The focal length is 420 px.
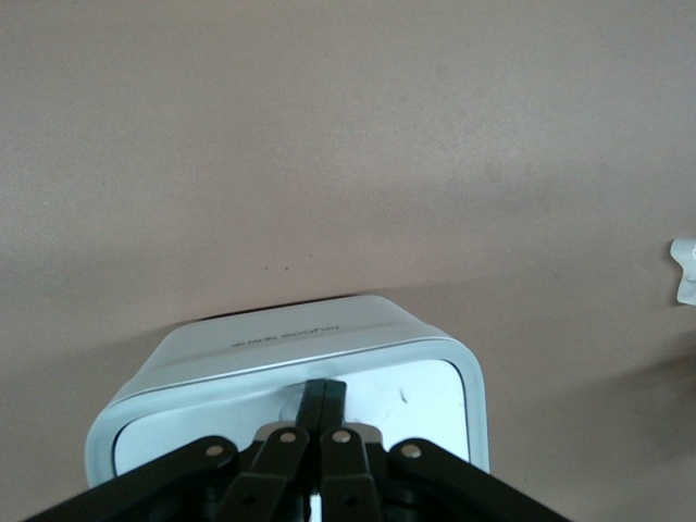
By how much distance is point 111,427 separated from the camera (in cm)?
14.0

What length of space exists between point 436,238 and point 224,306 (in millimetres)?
142

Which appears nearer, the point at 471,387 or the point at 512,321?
the point at 471,387

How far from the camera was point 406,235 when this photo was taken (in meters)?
0.274

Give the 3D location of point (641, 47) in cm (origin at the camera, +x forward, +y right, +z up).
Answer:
(29.0, 20.1, 15.2)

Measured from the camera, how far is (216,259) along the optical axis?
0.251m

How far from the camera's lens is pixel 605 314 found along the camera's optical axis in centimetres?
31.6

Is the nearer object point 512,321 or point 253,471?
point 253,471

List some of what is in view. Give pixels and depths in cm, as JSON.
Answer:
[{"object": "bin", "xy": [272, 349], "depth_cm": 17.4}]

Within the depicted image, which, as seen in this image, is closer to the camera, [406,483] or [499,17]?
[406,483]

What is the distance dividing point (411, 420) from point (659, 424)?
0.298 metres

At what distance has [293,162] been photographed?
25.2cm

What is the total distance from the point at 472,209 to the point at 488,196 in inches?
0.57

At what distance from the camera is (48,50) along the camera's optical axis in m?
0.217

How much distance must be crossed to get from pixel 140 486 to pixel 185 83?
0.210m

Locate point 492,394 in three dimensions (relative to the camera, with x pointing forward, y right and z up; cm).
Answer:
(30.5, 10.2, -9.3)

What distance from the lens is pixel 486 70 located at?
269 millimetres

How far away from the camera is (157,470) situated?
10.2 cm
